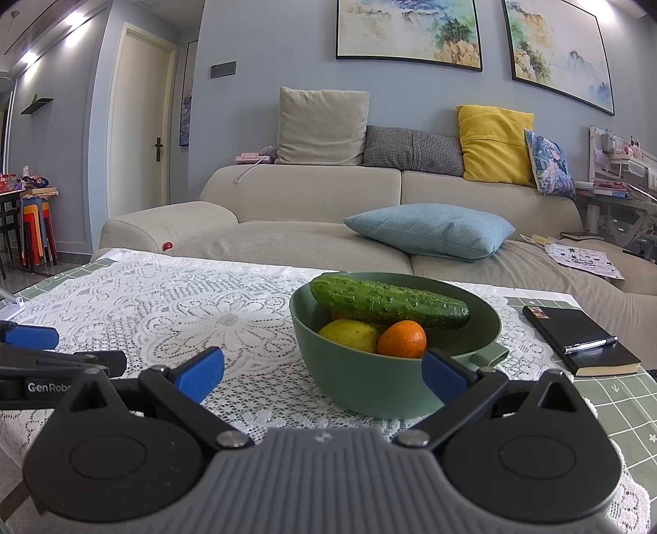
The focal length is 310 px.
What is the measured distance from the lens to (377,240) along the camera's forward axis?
89.4 cm

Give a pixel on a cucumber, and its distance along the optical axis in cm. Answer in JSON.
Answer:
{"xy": [388, 302], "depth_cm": 27.4}

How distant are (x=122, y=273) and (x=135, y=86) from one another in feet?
8.537

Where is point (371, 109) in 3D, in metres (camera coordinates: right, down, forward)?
(0.244, -0.853, 1.395)

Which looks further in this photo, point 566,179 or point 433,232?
point 566,179

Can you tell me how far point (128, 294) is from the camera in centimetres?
46.9

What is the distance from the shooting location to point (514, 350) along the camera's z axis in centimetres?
34.3

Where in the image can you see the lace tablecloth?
[164,312]

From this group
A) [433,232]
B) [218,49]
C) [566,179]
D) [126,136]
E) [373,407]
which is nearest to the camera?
[373,407]

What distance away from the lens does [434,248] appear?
784 millimetres

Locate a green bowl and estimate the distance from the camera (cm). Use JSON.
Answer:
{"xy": [370, 386], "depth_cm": 20.5}

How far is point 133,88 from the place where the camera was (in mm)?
2003

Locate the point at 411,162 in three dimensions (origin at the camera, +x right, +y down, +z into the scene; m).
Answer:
(0.403, -0.531, 1.318)

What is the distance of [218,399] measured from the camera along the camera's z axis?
0.837 ft

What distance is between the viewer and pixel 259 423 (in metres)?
0.231

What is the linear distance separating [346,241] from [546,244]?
2.441ft

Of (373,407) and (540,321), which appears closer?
(373,407)

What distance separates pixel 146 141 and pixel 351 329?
3095mm

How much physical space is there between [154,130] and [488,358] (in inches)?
130.18

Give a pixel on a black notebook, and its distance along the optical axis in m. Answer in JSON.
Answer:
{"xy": [579, 339], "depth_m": 0.327}

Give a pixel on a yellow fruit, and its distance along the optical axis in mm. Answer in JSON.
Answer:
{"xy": [349, 335], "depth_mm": 270}

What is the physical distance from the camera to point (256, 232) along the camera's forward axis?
98.4cm
